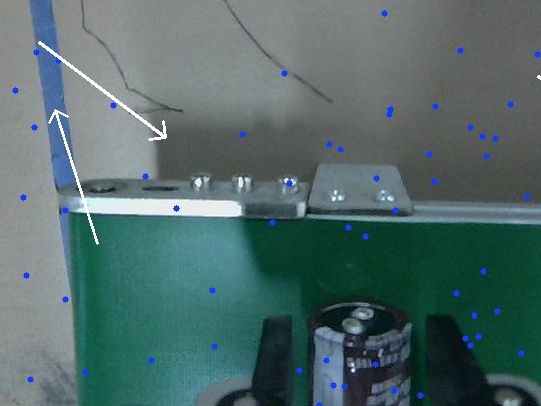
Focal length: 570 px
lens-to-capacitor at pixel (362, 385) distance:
14.8 cm.
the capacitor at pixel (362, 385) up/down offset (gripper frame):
0.3 cm down.
